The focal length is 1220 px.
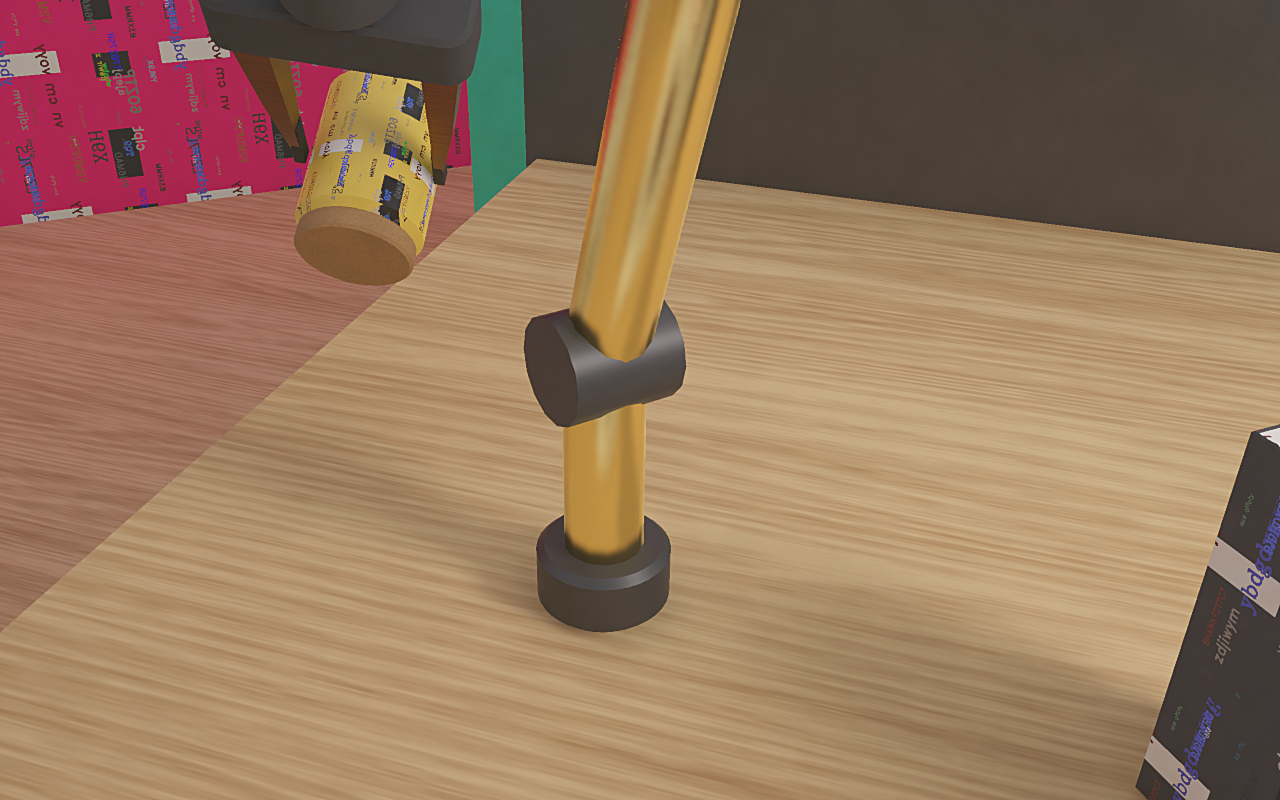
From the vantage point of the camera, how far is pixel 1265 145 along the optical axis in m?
1.009

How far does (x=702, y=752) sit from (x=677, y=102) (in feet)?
0.951

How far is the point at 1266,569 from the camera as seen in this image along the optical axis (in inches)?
17.67

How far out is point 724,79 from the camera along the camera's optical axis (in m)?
1.120

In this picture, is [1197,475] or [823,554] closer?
[823,554]

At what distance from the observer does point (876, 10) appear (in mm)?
1050

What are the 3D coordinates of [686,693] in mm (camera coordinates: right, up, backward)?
(22, -141, -586)

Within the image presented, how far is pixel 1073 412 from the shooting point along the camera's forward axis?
2.677ft

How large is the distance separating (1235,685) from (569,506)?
11.93 inches

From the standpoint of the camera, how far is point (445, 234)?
2.831 metres

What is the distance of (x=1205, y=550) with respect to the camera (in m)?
0.689

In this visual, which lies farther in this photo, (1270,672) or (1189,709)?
(1189,709)

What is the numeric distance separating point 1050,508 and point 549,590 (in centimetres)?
30.8

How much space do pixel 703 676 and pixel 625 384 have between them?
6.03 inches

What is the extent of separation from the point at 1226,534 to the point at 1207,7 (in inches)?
26.24

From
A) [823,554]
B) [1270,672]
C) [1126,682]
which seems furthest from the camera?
[823,554]

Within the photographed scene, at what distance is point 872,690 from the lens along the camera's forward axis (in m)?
0.590

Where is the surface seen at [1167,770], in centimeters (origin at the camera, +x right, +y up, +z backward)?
(22.4, -15.8, -51.8)

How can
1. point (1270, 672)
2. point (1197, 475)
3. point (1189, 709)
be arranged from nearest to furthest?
point (1270, 672) < point (1189, 709) < point (1197, 475)

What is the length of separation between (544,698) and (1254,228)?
790 mm

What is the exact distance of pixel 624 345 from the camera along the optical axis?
0.542 metres

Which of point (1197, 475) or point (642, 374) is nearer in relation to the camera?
point (642, 374)

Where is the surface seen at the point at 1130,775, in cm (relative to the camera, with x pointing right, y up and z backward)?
(22.0, -16.9, -54.7)
